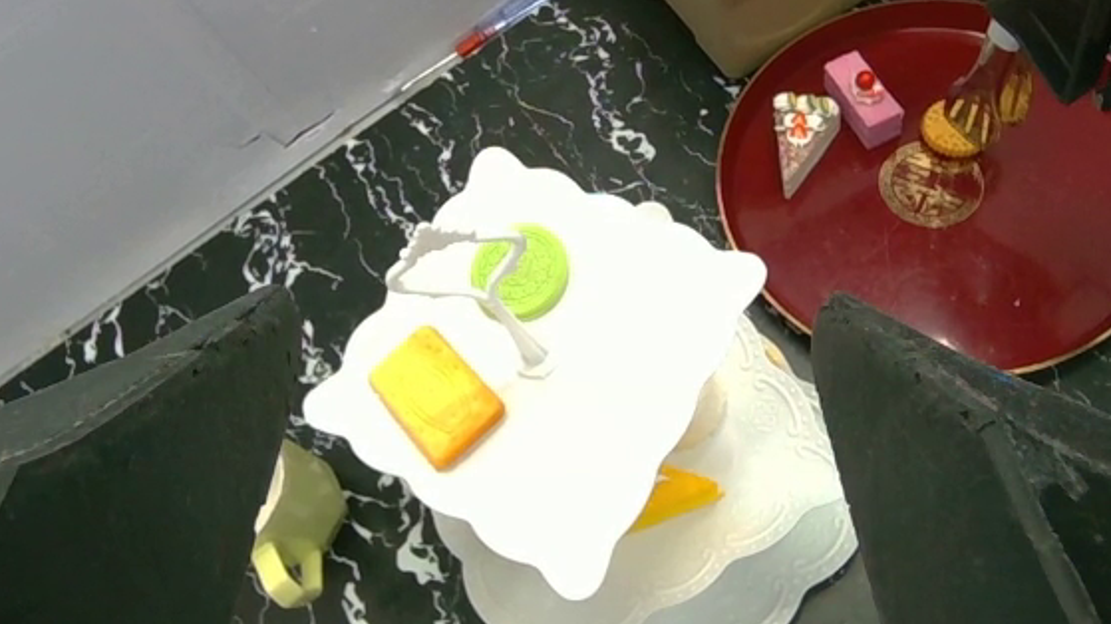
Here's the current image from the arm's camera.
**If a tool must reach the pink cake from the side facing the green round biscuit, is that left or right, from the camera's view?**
left

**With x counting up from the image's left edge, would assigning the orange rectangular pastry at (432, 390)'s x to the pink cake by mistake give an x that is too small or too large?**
too small

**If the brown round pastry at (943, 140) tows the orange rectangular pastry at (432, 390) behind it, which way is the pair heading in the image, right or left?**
right

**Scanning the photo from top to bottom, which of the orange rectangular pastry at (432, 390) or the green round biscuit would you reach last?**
the orange rectangular pastry

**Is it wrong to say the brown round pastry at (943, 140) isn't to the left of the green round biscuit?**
no

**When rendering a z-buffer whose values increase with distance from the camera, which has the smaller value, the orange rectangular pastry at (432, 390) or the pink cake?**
the orange rectangular pastry

